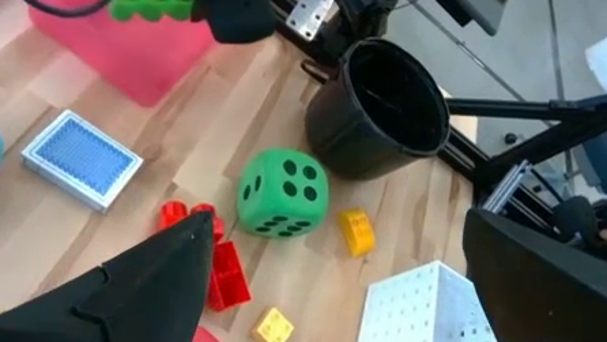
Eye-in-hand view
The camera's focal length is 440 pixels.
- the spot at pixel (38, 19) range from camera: 466 millimeters
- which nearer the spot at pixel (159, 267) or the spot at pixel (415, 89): The spot at pixel (159, 267)
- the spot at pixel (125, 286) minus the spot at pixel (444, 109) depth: -540 millimeters
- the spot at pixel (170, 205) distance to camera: 451 millimeters
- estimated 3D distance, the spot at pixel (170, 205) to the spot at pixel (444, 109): 385 millimeters
